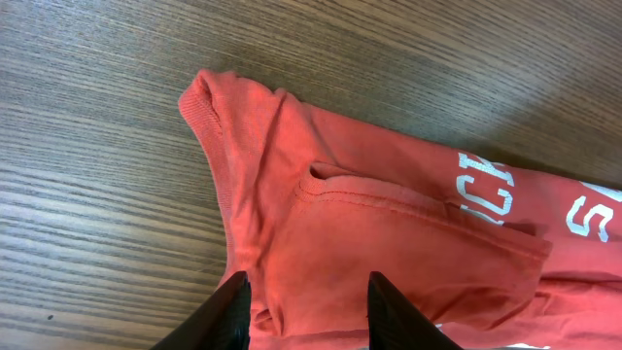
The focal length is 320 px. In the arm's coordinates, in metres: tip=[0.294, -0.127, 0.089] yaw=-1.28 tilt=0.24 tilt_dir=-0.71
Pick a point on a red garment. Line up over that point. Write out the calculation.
Red garment: pixel (344, 193)
Spot straight below the gripper: (278, 184)
Gap right in the picture ≈ 0.037 m
Gap up in the picture ≈ -0.005 m
Picture right, in the arm's axes = (cos(yaw), sin(yaw)) = (cos(-1.28), sin(-1.28)) = (0.287, -0.958)
Picture up, in the arm's axes = (-sin(yaw), cos(yaw)) = (0.958, 0.287)
Move = gap right × picture right + gap up × picture up = 0.037 × (0.287, -0.958) + (-0.005) × (0.958, 0.287) = (0.006, -0.037) m
New position = tip + move = (0.294, -0.127) + (0.006, -0.037) = (0.300, -0.164) m
Distance to move = √(0.006² + (-0.037)²) = 0.037 m
Lined up already (within 0.02 m)? 0.037 ≥ 0.02, so no
